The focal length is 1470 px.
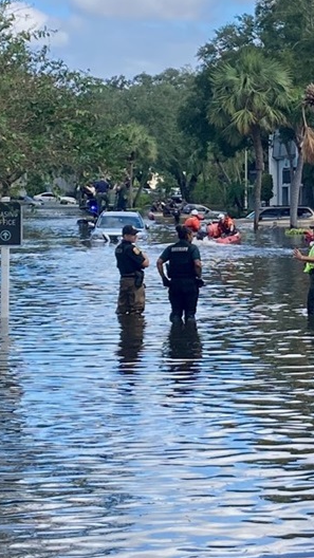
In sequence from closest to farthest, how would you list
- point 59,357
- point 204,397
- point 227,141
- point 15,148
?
point 204,397
point 59,357
point 15,148
point 227,141

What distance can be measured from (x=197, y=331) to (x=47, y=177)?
458cm

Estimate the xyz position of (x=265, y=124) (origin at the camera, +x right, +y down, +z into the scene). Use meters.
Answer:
(5.05, -7.18, 67.92)

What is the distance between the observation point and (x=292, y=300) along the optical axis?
24.9 m

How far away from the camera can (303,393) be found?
13.7 meters

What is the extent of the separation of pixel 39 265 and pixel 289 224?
117 ft

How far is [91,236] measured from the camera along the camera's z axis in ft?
158

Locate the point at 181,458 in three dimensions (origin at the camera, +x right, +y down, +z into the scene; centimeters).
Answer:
(17, 126, 1037)

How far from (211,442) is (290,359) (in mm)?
5546

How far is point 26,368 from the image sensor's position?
15635 mm

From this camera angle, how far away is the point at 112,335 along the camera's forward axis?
19074 millimetres

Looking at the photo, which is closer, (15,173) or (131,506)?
(131,506)

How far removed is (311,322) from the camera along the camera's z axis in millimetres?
20638

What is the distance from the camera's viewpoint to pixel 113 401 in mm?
13177

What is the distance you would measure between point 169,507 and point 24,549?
1244 mm

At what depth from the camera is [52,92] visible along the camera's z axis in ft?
76.8

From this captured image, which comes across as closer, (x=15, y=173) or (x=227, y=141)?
(x=15, y=173)

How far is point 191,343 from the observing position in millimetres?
18083

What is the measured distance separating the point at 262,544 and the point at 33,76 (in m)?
20.9

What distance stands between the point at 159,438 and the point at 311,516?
2878 mm

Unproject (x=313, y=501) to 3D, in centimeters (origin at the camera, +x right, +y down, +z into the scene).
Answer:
(94, 134, 886)

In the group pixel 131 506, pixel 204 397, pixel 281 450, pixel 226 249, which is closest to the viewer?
pixel 131 506
